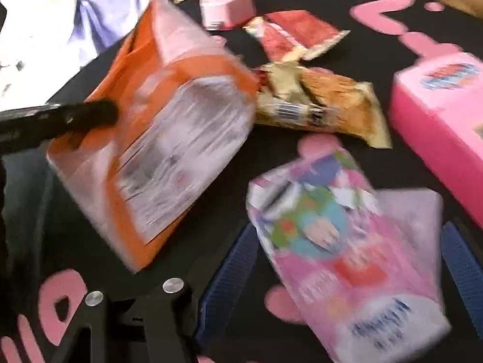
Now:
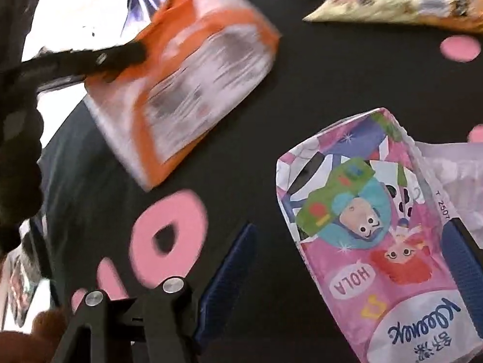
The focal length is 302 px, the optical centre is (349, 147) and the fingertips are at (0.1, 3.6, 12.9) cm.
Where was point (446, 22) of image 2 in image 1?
[303, 128]
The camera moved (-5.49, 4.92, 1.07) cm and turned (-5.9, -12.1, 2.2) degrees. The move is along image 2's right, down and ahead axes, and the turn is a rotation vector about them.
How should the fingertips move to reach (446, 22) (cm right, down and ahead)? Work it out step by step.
Match in image 1: (303, 128)
Lens distortion: too large to triangulate
Depth by eye: about 18.8 cm
Right of the camera: about 6.7 cm
Down from the camera: about -8.6 cm
Offset = (right, down, depth) - fingertips = (6.7, -8.6, 18.8) - (0.1, 3.6, 12.9) = (6.6, -12.2, 5.9) cm
Would the fingertips close on that exact spot? no
